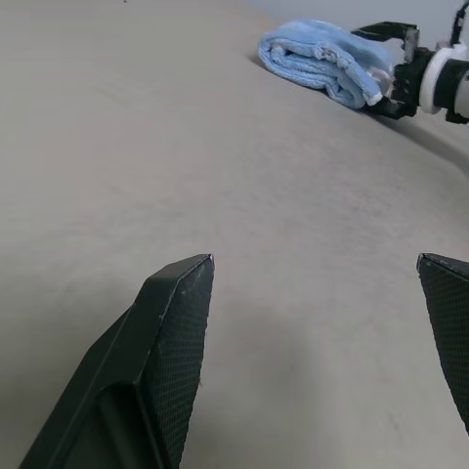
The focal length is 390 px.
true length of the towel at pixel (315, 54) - 16 centimeters
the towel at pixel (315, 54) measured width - 8 centimeters
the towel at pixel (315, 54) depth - 44 centimeters
